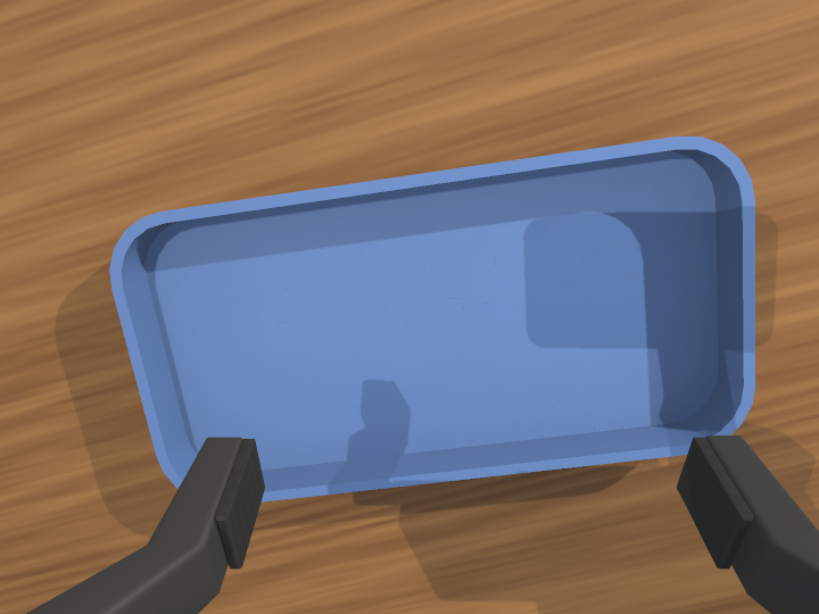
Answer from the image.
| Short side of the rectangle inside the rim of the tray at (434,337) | 86 millimeters |
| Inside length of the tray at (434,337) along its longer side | 174 millimeters |
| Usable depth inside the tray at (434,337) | 14 millimeters |
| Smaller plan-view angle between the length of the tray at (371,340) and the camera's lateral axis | 8 degrees |
